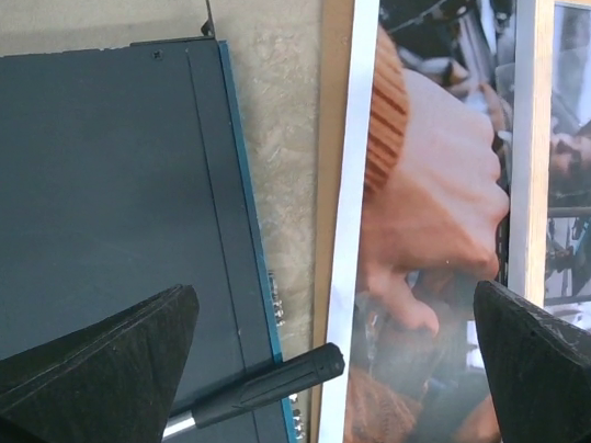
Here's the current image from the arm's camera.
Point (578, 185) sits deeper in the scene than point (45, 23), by 0.043 metres.
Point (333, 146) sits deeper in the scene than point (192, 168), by 0.049 metres.
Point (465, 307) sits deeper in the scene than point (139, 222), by 0.068 metres.
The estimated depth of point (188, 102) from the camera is 0.245 metres.
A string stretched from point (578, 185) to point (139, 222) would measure 0.292 metres.
